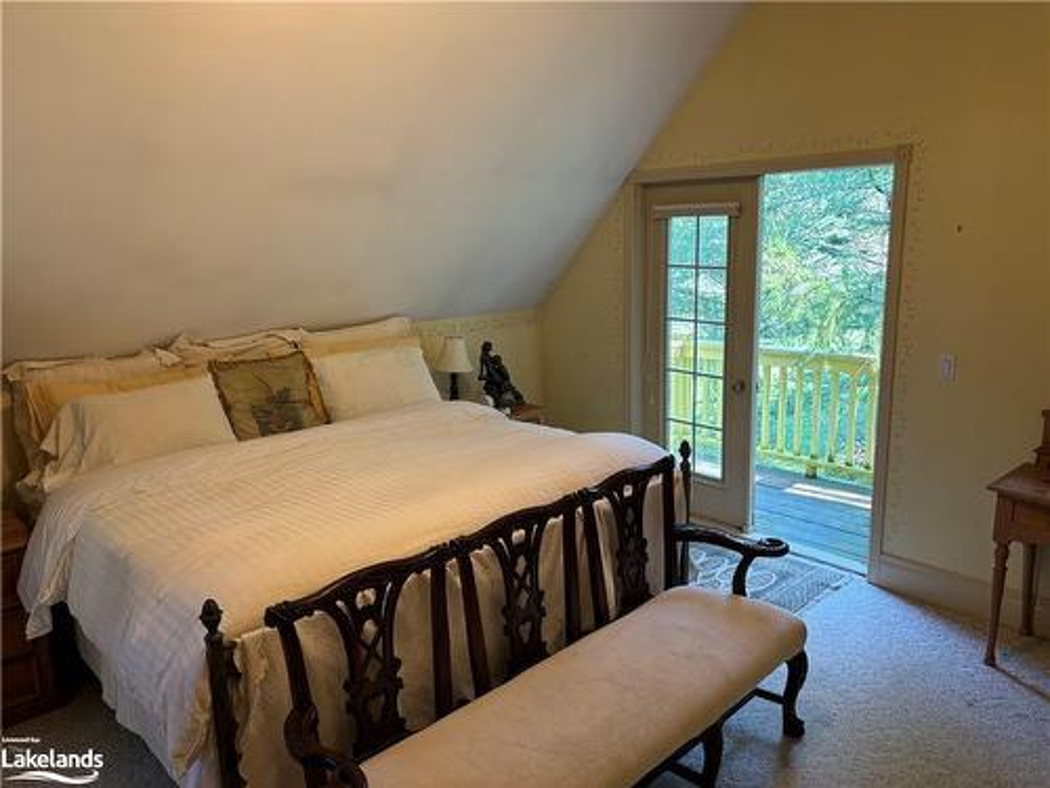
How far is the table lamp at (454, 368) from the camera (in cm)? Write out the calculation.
Edge pixels: (443, 339), (459, 398)
Physical size ~ 33.7 cm
Size in the image = sqrt((459 - 443)**2 + (398 - 339)**2) = 61 px
Focal length ~ 760 px
Distance = focal length * physical size / size in the image = 760 * 33.7 / 61 = 419.9 cm
